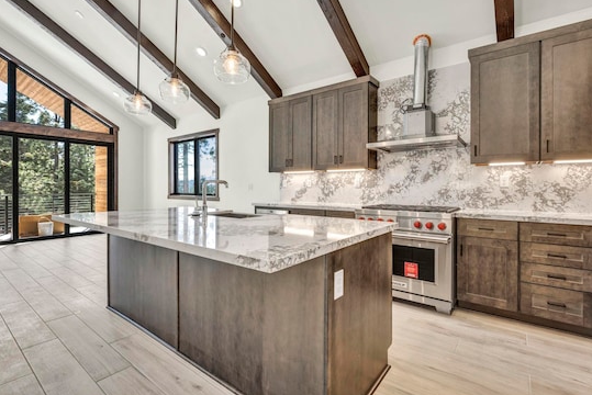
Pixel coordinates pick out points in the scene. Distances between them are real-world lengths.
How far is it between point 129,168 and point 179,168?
1.42 metres

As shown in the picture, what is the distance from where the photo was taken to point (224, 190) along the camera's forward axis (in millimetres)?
5874

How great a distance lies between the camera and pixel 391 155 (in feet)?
12.4

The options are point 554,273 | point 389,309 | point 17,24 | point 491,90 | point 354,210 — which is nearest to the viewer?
point 389,309

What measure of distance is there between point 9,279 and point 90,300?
5.02 ft

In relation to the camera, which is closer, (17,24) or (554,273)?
(554,273)

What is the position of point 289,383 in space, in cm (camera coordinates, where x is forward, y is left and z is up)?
(141, 3, -86)

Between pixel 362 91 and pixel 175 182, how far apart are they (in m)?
5.04

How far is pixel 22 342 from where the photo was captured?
2172 mm

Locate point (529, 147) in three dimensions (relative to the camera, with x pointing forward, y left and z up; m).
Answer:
(2.62, -2.03, 0.44)

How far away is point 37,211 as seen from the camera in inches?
236

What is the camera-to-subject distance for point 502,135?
274cm

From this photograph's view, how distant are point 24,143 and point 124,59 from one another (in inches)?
103

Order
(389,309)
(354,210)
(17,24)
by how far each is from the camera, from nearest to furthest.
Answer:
(389,309) < (354,210) < (17,24)

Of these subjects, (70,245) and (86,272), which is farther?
(70,245)

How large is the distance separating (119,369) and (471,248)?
2.82 m

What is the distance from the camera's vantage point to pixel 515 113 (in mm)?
2674

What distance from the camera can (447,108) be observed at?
3360 millimetres

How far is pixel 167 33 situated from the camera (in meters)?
4.43

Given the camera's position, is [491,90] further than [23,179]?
No

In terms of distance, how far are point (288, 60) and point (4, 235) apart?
5.99 meters

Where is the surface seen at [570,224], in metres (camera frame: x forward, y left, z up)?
(2.30, -2.09, -0.20)

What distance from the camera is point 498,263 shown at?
2570 millimetres
